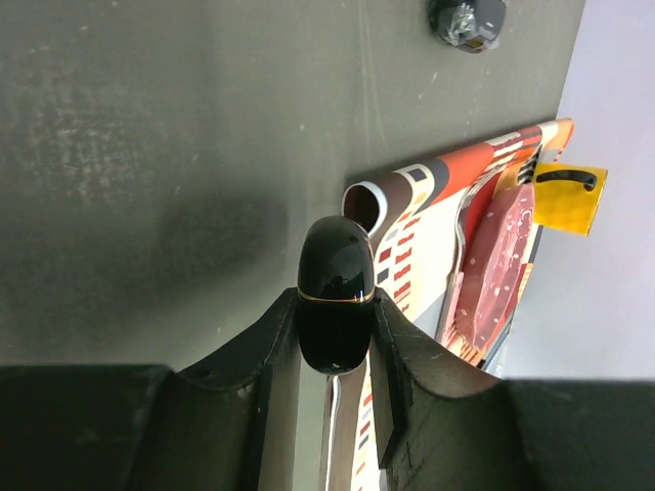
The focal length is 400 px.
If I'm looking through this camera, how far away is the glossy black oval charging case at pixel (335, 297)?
around 0.120 m
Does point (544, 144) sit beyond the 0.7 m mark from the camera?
no
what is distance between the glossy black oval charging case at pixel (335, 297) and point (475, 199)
around 0.274 m
